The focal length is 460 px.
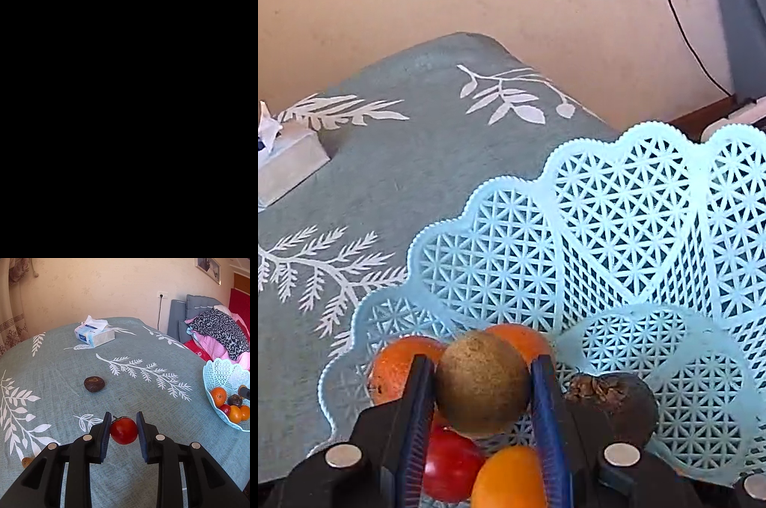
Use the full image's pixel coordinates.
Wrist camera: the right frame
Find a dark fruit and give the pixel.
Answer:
[615, 401]

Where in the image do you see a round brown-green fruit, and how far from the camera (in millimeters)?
(484, 384), 109 millimeters

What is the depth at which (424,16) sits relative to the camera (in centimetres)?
112.4

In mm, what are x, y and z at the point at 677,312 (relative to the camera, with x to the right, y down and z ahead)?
(72, 25, 189)

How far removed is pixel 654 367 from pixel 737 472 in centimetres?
5.6

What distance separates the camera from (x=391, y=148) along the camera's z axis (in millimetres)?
432

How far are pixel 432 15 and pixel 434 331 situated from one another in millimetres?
1164

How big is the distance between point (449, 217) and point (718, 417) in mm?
220

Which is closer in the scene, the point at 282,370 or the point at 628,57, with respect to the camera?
the point at 282,370

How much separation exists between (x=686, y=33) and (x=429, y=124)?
1277 mm

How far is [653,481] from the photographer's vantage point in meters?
0.069

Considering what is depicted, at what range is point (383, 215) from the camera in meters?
0.348

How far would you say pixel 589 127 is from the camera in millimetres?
328

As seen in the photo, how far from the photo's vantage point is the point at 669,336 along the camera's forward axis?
7.16 inches

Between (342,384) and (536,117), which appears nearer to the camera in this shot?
(342,384)

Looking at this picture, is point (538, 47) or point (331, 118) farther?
point (538, 47)

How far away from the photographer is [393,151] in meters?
0.425

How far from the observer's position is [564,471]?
0.246 feet

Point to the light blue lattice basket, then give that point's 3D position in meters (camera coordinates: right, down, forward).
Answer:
[746,288], at (0.095, 0.014, 0.169)

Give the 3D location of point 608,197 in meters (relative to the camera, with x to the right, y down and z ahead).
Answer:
(0.045, -0.026, 0.212)

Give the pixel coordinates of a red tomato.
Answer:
(450, 465)
